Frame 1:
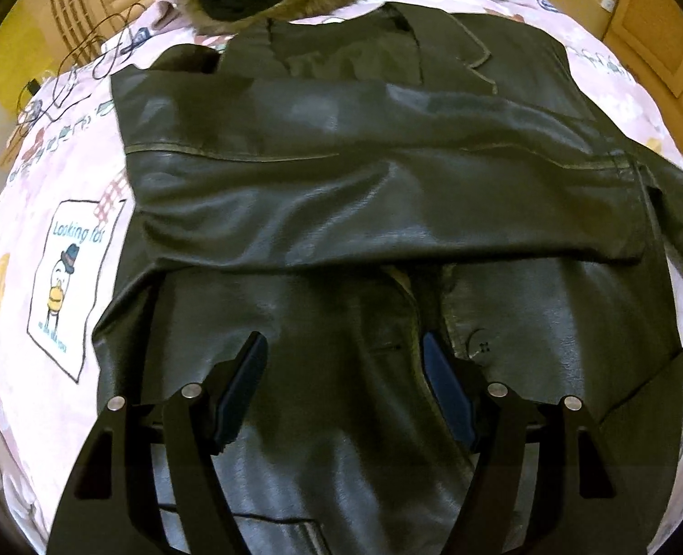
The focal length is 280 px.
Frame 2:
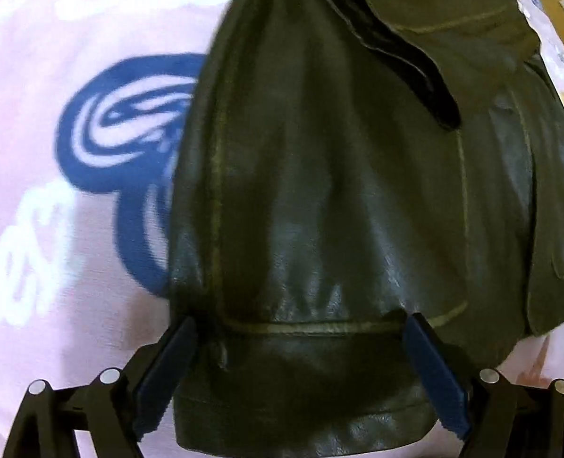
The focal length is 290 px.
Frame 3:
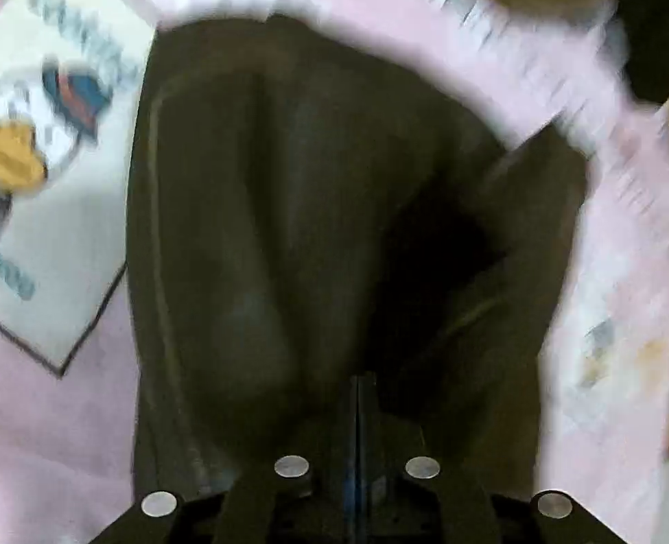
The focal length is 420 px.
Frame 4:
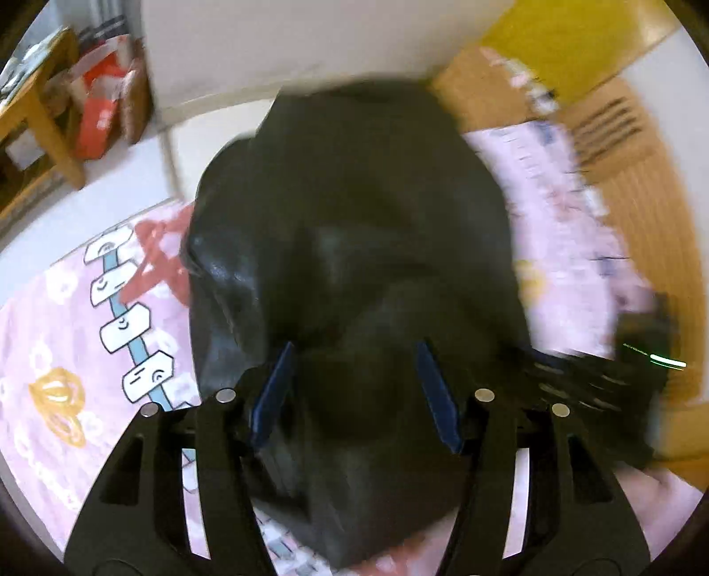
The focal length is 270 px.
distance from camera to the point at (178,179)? 71.3 cm
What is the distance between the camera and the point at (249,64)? 71.7 cm
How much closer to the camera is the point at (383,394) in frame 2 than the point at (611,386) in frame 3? 31.7 cm
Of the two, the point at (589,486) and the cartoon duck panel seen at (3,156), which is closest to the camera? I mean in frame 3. the cartoon duck panel seen at (3,156)
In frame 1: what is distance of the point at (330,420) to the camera 12.4 cm
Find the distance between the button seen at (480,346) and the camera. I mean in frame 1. 12.8 cm
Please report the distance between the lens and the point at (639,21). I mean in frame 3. 53.4 cm
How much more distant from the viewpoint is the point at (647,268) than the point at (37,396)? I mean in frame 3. 42.5 cm
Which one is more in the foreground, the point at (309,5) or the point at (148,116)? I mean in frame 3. the point at (148,116)
